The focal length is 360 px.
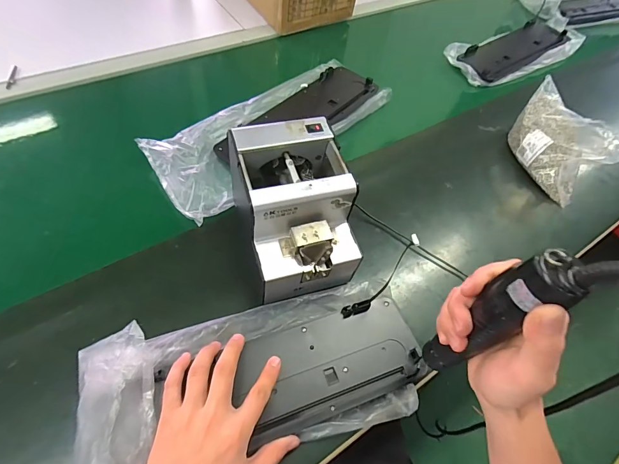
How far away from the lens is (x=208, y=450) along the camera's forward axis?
32.5cm

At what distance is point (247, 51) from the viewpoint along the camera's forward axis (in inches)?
40.36

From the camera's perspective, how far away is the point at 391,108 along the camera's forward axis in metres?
1.134

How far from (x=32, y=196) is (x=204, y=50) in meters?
1.003

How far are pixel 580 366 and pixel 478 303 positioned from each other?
1252 mm

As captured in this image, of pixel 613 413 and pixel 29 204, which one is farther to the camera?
pixel 29 204

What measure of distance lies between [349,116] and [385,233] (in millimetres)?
253

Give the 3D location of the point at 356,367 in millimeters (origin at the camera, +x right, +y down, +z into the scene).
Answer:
(55, 161, 429)

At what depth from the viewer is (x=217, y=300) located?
51.0 cm

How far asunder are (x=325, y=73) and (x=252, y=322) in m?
0.528

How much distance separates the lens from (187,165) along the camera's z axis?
1.836ft

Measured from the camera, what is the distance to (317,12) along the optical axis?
2.699 feet

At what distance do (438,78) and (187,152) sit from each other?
87.7 centimetres

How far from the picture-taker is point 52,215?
1.378 m

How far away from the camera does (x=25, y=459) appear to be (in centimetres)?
44.8

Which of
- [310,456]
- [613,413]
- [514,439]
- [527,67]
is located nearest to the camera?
[514,439]

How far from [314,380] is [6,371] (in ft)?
1.116

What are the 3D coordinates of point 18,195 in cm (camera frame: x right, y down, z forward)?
(-104.4, -13.2, 127.1)

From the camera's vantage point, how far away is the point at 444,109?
1.155 metres

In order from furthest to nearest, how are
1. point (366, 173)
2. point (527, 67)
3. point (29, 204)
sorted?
point (29, 204) > point (527, 67) > point (366, 173)

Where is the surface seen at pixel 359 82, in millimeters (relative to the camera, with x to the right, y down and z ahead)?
(102, -304, 734)

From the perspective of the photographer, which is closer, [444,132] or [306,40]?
[444,132]
